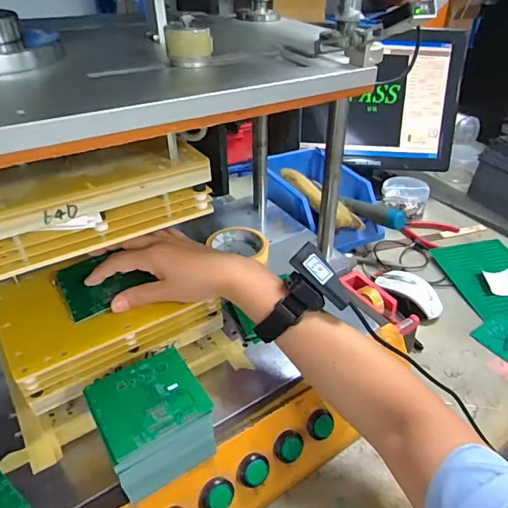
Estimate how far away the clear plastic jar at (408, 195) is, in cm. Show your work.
Endpoints: (381, 196), (429, 196)
Real size ≈ 10.3 cm
Apparent size = 429 - 381 = 48 px
Focal length ≈ 440 px
Distance from the camera = focal length · real size / apparent size = 440 · 10.3 / 48 = 94.4 cm
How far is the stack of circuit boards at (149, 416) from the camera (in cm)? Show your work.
Endpoints: (126, 366), (181, 475)
Real size ≈ 11.1 cm
Apparent size = √((181 - 126)² + (475 - 366)²) = 122 px
Distance from the camera = focal length · real size / apparent size = 440 · 11.1 / 122 = 40.0 cm
